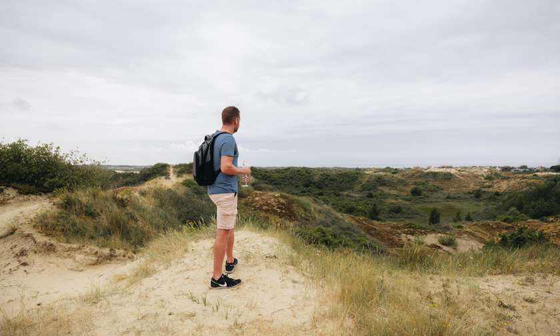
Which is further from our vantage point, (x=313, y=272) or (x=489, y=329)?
(x=313, y=272)

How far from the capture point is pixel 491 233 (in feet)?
55.8

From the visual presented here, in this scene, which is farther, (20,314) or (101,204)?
(101,204)

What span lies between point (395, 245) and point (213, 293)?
523 inches

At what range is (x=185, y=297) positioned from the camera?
149 inches

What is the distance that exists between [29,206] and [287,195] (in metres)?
11.8

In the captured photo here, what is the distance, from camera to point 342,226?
16281mm

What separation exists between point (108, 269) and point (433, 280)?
6.51 m

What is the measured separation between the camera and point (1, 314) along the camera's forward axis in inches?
168

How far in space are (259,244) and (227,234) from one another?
166 centimetres

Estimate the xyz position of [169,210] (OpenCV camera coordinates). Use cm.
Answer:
(-412, 158, 1105)

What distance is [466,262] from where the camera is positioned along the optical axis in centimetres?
614

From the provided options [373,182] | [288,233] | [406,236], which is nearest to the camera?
[288,233]

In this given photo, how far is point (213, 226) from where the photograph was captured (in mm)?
6590

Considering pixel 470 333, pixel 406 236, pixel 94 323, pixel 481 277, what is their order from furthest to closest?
1. pixel 406 236
2. pixel 481 277
3. pixel 94 323
4. pixel 470 333

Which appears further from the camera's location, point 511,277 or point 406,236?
point 406,236

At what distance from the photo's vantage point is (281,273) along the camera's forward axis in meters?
4.26

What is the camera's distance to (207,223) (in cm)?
996

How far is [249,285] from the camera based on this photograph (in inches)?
154

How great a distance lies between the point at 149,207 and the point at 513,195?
31869mm

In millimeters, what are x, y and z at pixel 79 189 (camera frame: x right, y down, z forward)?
(-6489, 678, 9555)

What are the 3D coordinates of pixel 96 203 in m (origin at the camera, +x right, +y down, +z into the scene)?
(-5.41, 1.05, 8.71)

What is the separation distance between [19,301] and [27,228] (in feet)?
10.1
